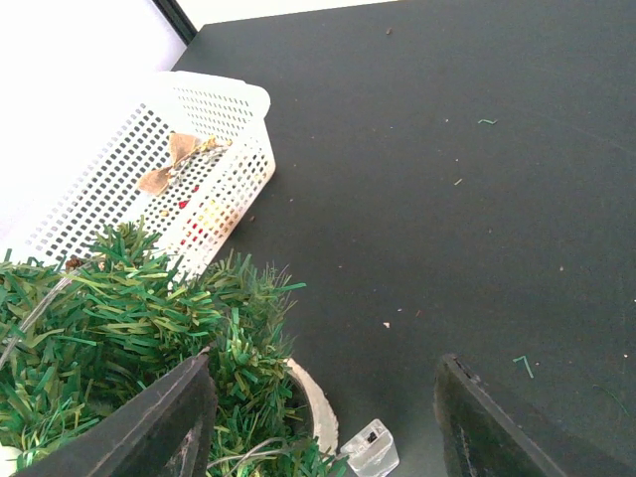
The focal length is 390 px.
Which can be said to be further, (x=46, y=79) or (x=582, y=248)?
(x=46, y=79)

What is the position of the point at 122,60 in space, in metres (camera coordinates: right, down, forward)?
(-0.374, -0.351, 0.752)

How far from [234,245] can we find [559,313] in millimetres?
344

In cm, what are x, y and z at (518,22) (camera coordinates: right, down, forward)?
(24.7, -26.3, 46.6)

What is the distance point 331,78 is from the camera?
0.558 m

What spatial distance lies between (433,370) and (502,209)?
0.535 feet

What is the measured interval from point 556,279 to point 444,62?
0.307 m

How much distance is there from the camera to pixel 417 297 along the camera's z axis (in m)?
0.357

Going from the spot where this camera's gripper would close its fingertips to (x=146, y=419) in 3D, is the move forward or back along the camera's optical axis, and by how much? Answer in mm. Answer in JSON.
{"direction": "back", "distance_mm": 34}

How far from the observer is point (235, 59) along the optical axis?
2.276ft

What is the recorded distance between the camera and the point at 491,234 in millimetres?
357

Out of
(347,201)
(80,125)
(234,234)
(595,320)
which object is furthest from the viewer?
(80,125)

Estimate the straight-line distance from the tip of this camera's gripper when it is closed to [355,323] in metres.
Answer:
0.280

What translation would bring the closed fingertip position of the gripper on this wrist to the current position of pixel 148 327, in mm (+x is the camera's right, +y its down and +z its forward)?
(-72, 3, 66)

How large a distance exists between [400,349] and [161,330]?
236 mm

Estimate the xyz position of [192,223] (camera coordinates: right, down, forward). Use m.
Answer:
(-0.127, -0.017, 0.406)

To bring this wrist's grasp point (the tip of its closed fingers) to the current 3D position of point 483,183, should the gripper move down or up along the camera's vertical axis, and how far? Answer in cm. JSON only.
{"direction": "up", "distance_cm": 8.9}

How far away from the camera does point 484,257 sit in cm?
34.9

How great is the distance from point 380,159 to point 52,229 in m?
0.441

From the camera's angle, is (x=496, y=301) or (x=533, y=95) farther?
(x=533, y=95)

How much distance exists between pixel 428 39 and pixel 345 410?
0.470 meters

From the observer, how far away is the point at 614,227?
1.044ft

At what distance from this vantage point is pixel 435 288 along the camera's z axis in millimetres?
354

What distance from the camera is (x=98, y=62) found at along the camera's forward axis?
716 millimetres

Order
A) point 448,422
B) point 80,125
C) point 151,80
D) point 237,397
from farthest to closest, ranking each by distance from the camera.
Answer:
point 80,125, point 151,80, point 237,397, point 448,422

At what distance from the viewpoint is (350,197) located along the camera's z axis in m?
0.442

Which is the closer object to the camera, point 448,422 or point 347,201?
point 448,422
